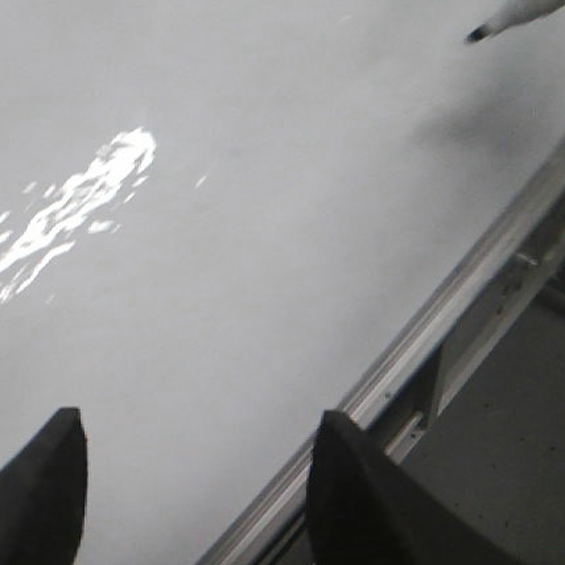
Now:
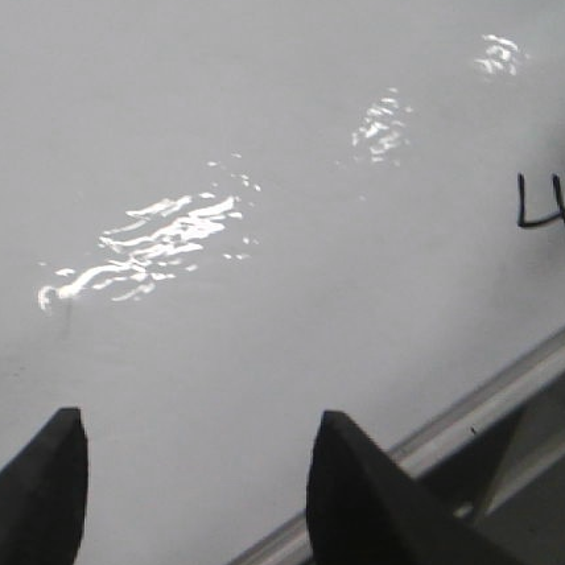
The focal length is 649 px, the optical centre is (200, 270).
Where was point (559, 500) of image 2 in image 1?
[502, 369]
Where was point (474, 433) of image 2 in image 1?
[385, 397]
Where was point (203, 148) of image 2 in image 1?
[49, 195]
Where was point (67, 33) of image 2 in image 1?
out of view
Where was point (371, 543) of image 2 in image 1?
on the gripper
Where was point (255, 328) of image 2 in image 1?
[148, 360]
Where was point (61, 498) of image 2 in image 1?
on the gripper
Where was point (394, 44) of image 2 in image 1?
[226, 33]
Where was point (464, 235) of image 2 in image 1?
[339, 210]
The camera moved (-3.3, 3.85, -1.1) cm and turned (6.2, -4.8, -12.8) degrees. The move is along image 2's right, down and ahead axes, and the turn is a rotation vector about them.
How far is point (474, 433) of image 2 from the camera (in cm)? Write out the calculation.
Match in image 1: (385, 397)
Lens distortion: small
With the camera's turn undone = (385, 397) rotated by (-6.2, 4.8, 12.8) degrees = (409, 523)
Shift in y = 523 − 433 = 90 px
Pixels from centre = 523 − 270 = 253 px
Depth = (focal length × move down − pixels from centre × move ahead) / shift = (649 × 3.85 − 253 × (-1.1)) / 90 = (2498.65 − (-278.3)) / 90 = 2776.95 / 90 = 30.9 cm
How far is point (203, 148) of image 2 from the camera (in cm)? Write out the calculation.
Match in image 1: (49, 195)
Lens distortion: small
With the camera's turn undone = (49, 195) rotated by (-6.2, 4.8, 12.8) degrees = (118, 241)
Shift in y = 241 − 148 = 93 px
Pixels from centre = 241 − 270 = -29 px
Depth = (focal length × move down − pixels from centre × move ahead) / shift = (649 × 3.85 − (-29) × (-1.1)) / 93 = (2498.65 − 31.9) / 93 = 2466.75 / 93 = 26.5 cm
